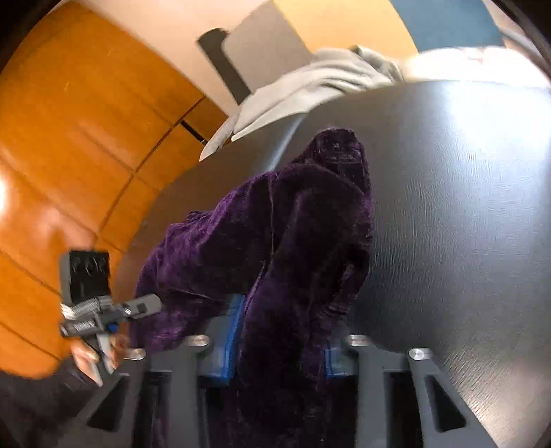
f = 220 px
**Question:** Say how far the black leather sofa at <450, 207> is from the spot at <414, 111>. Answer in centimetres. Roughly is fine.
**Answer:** roughly 14 centimetres

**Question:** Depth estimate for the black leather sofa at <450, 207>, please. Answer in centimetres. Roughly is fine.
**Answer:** Roughly 11 centimetres from the viewpoint.

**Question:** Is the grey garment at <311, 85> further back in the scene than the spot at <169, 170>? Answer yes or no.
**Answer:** no

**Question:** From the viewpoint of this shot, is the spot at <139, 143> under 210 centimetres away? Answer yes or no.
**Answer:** yes

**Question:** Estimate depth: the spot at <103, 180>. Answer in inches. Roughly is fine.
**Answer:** Around 35 inches.

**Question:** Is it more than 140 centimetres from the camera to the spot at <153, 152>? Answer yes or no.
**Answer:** no

